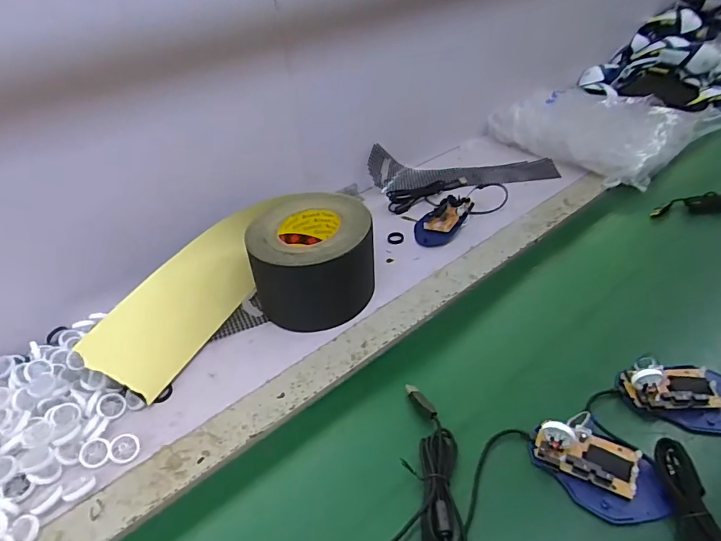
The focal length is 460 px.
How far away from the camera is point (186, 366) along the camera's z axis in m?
0.523

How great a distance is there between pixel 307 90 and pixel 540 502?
0.581 m

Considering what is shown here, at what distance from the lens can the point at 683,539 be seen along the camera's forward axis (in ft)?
1.114

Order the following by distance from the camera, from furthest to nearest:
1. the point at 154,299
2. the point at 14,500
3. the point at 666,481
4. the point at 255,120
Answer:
the point at 255,120 > the point at 154,299 > the point at 14,500 > the point at 666,481

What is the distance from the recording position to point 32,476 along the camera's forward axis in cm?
42.1

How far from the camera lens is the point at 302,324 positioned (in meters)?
0.580

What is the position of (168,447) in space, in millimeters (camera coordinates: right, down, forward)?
(-189, 174, 454)

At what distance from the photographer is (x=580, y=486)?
38.2cm

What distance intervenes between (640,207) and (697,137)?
27.6 cm

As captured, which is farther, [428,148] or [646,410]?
[428,148]

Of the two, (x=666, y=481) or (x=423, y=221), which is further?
(x=423, y=221)

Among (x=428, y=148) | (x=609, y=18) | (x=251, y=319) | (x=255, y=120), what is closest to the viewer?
(x=251, y=319)

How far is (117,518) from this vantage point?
0.398m

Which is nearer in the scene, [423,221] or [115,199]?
[115,199]

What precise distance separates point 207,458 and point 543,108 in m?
0.873

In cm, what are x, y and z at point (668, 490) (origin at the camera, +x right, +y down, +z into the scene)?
(24.4, 17.4, 36.7)

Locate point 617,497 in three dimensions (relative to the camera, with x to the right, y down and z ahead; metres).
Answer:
(0.206, 0.183, 0.372)

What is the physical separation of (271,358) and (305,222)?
0.181 m

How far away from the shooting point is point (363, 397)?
1.579ft

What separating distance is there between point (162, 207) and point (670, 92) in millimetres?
1107

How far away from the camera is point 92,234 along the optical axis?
0.566 m

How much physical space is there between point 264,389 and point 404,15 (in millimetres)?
590

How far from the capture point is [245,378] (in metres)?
0.512
